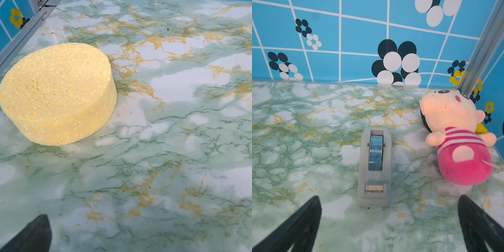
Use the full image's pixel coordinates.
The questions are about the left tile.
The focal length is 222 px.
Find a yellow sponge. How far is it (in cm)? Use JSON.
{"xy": [58, 93], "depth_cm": 19.8}
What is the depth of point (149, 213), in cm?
16.7
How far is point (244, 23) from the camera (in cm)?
33.0
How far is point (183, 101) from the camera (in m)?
0.24
